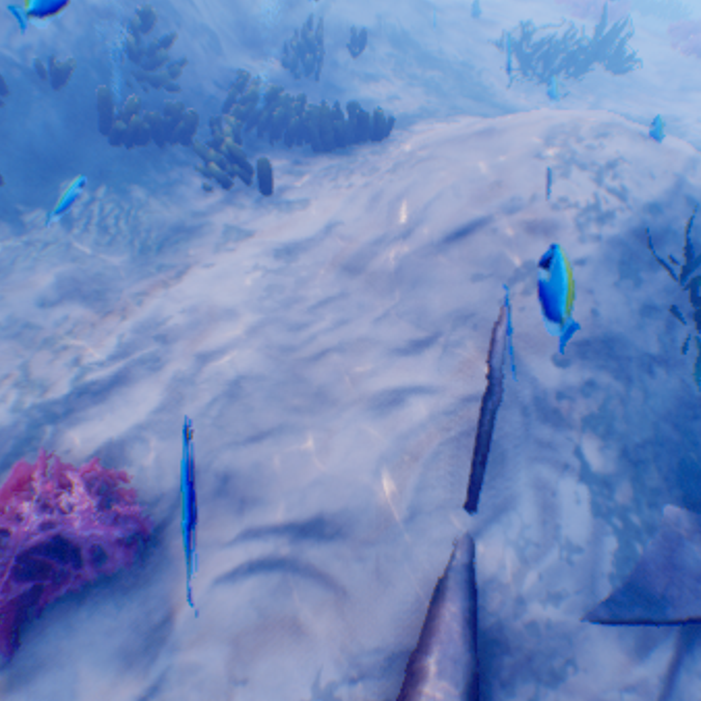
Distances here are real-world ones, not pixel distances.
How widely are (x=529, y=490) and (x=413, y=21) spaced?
40.4 ft

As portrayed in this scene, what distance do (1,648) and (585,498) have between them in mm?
4780

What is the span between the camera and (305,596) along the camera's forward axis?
5.27 meters

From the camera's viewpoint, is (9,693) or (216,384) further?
(216,384)

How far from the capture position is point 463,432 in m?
5.98

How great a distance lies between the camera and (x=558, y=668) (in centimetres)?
508

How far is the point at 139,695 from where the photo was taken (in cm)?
496

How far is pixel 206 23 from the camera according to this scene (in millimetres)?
11397

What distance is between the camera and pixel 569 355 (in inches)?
254

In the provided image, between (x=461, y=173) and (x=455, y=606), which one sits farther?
(x=461, y=173)

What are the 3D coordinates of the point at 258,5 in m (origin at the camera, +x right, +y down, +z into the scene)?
(-1.70, -6.49, 12.73)

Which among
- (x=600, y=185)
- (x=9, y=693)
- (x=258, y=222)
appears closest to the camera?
(x=9, y=693)

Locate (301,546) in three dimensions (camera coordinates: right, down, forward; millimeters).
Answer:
(-387, 1624, 5484)

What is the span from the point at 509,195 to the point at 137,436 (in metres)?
4.76

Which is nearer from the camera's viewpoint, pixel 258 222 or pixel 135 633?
pixel 135 633

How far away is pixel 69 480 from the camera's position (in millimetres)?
5610

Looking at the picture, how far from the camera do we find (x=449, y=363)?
646 centimetres

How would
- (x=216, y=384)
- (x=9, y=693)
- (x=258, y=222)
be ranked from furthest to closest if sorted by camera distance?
(x=258, y=222) > (x=216, y=384) > (x=9, y=693)

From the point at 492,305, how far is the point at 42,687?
16.7 feet

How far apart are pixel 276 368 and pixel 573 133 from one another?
15.6ft

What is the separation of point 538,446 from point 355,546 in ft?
6.19

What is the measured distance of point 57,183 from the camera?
8.99 meters

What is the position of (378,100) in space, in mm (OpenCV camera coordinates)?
(553, -4587, 12282)
